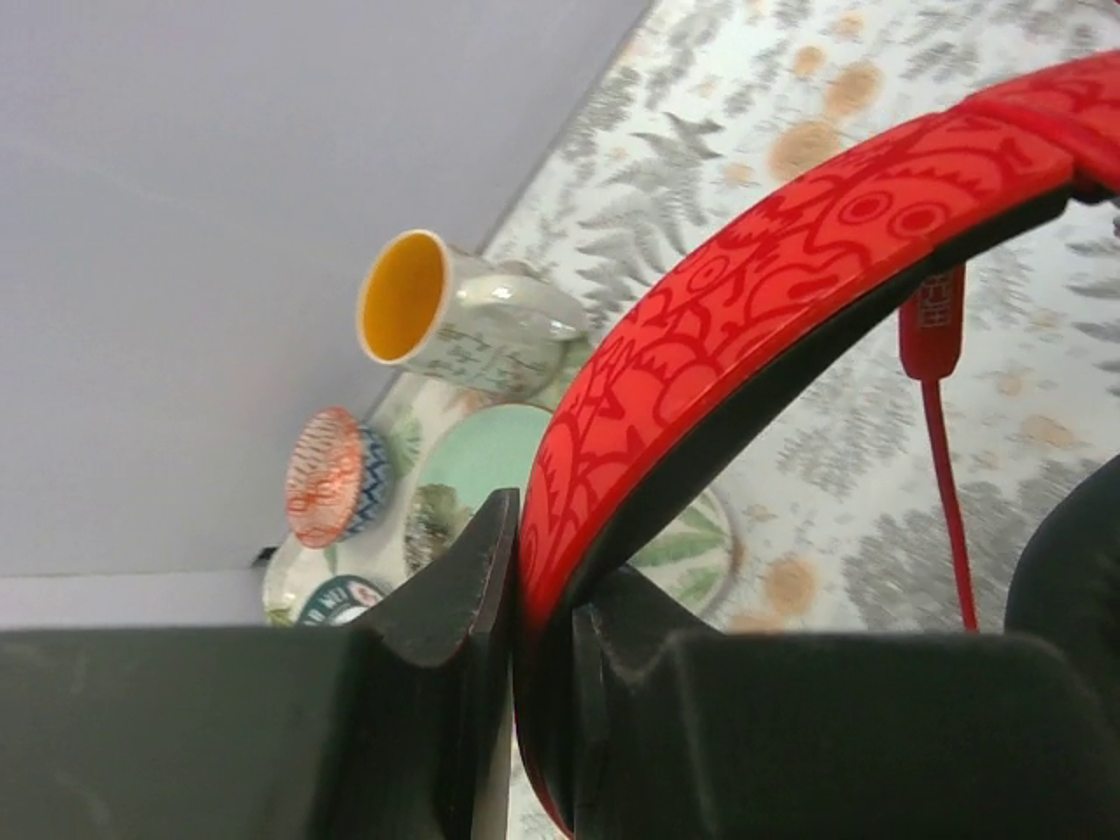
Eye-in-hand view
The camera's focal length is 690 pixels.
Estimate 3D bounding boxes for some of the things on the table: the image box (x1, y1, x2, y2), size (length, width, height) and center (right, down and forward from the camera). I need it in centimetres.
white floral mug: [357, 229, 588, 397], [12.2, 8.5, 12.2], [-4.8, -6.1, 46.3] cm

